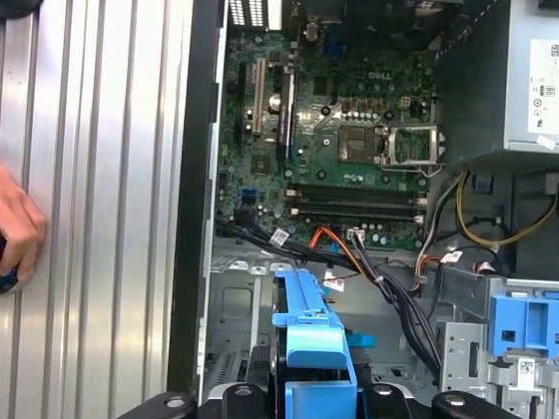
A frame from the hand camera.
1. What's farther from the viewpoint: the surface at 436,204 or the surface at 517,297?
The surface at 436,204.
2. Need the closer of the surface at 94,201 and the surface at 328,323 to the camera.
The surface at 328,323.
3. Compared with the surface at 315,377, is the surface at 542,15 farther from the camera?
Yes.
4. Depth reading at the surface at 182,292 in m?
About 0.300 m.
